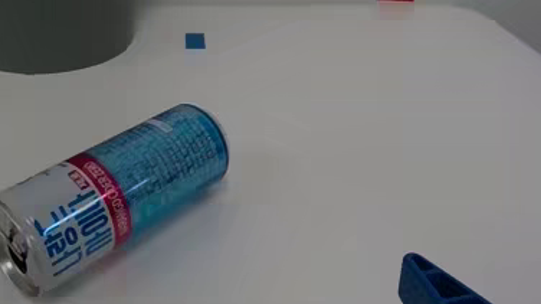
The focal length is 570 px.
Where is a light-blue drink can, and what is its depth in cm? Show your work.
Pixel: (110, 199)
Endpoints: (83, 152), (135, 239)
Span in pixels = √((135 - 83)² + (239 - 152)²) = 101 px
Physical span ≈ 5.2 cm
Distance from the camera = focal length × physical span / span in pixels = 570 × 5.2 / 101 = 29.3 cm
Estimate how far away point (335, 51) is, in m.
0.54
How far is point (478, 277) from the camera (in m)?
0.29
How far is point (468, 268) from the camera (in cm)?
29.9
